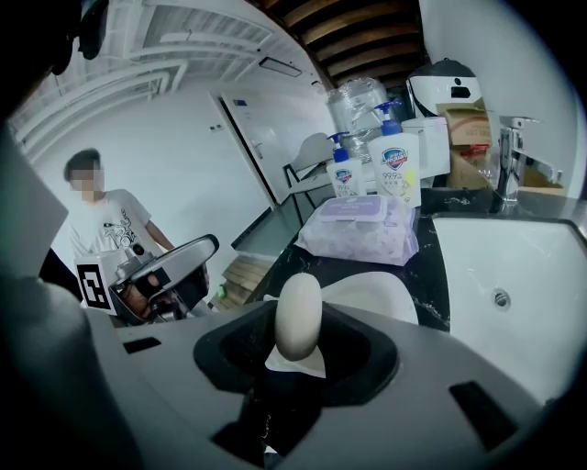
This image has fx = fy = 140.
The surface at 404,152 — depth (cm)?
17.4 cm.
Depth reading at the white soap dish (cm)?
8.7 cm.
